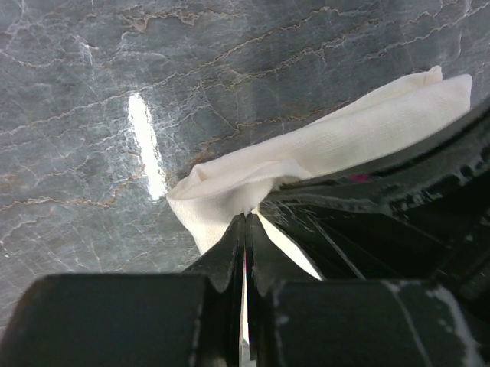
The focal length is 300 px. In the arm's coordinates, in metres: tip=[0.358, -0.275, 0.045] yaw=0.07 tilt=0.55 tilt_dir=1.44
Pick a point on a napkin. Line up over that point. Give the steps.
Napkin: at (344, 141)
Where the gripper would land: (244, 215)
Offset right in the image ≈ 0.053 m
Offset up in the image ≈ 0.036 m
Image right, in the arm's axes = (cos(yaw), sin(yaw)) = (cos(0.07), sin(0.07)) = (0.998, 0.070)
Image up, in the arm's axes = (-sin(yaw), cos(yaw)) = (-0.070, 0.998)
Move = offset right × image right + offset up × image up = 0.053 × (0.998, 0.070) + 0.036 × (-0.070, 0.998) = (0.050, 0.040) m
Goal = tip + move = (0.358, -0.275) + (0.050, 0.040) = (0.408, -0.235) m
Length of the move = √(0.050² + 0.040²) = 0.064 m
Lined up before the move (within 0.02 m)? 0.064 ≥ 0.02, so no
